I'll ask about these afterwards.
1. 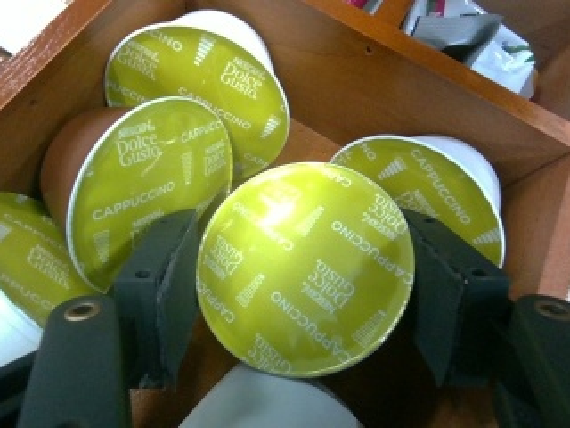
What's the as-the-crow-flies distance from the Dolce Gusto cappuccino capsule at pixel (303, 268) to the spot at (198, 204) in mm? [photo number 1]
43 millimeters
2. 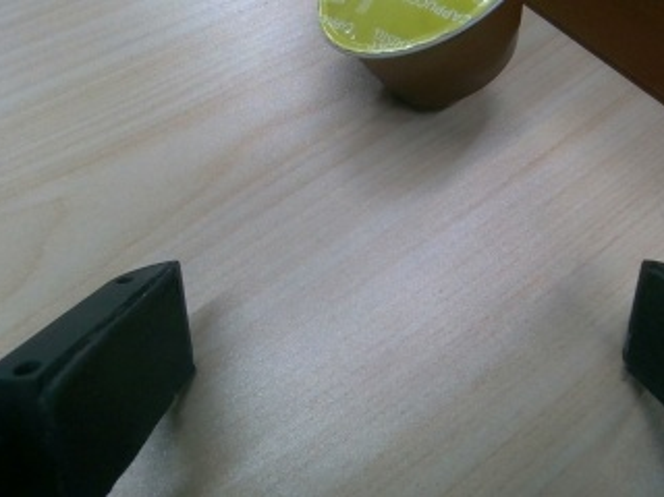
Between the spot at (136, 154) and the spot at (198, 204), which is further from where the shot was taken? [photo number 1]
the spot at (198, 204)
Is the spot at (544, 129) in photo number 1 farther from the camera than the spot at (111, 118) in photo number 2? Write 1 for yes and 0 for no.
0
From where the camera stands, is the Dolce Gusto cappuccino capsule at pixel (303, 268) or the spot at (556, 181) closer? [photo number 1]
the Dolce Gusto cappuccino capsule at pixel (303, 268)
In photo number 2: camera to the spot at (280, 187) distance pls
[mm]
122 millimeters
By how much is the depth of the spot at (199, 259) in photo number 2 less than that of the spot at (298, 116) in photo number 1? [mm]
30 millimeters
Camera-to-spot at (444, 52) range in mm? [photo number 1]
111 millimeters
